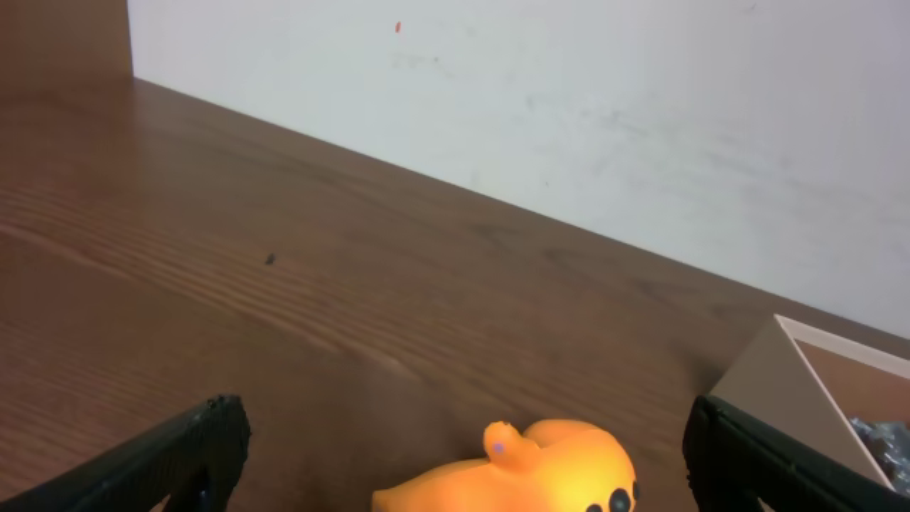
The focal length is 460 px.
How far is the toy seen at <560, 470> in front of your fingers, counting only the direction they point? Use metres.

0.08 m

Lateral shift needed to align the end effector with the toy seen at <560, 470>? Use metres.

Right 0.05 m

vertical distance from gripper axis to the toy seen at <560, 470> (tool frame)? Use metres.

Down 0.11 m

